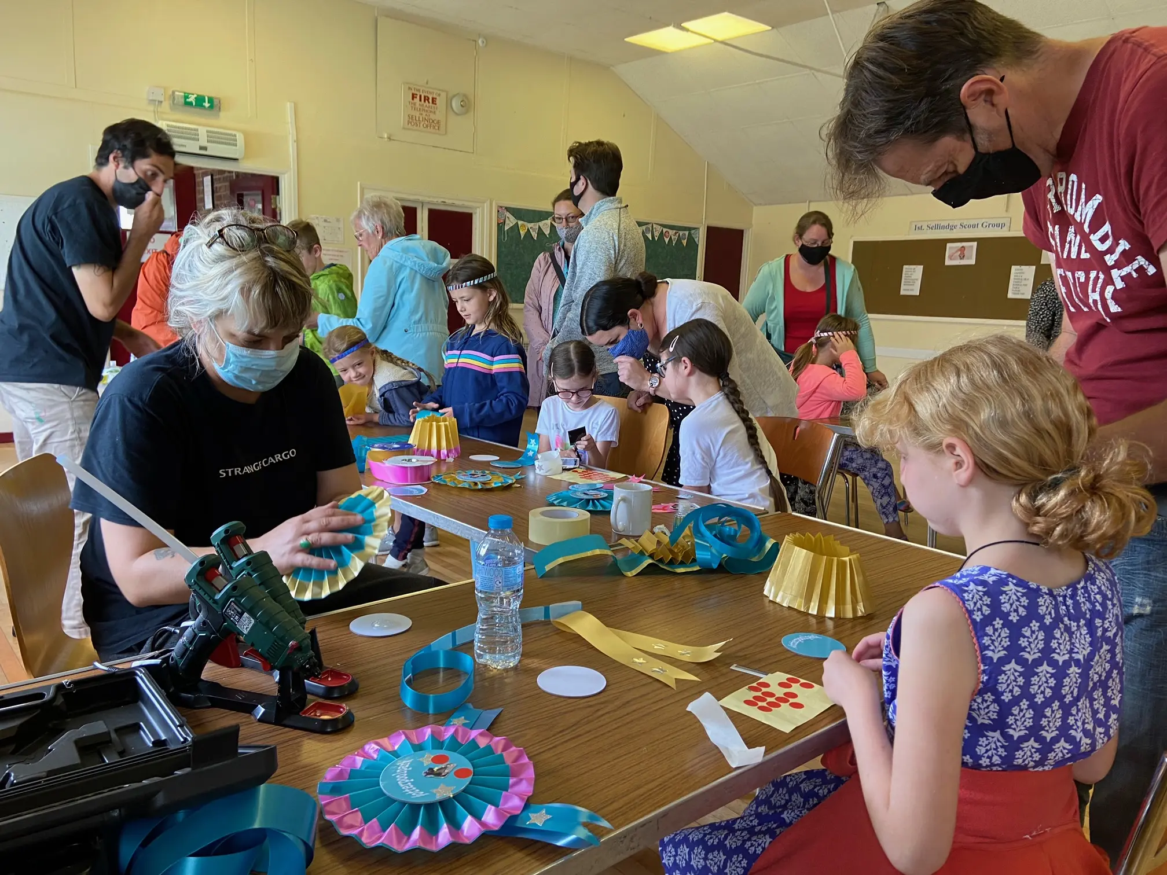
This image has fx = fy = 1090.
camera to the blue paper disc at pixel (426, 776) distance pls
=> 1.09 m.
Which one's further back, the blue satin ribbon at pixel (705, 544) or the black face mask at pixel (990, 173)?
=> The blue satin ribbon.
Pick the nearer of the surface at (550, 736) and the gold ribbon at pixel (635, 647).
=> The surface at (550, 736).
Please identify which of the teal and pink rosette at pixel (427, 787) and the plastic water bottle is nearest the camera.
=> The teal and pink rosette.
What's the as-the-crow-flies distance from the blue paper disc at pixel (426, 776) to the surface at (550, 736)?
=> 0.17 m.
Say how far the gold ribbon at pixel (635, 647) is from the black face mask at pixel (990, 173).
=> 0.82 m.
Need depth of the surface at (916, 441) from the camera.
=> 1.31 m.
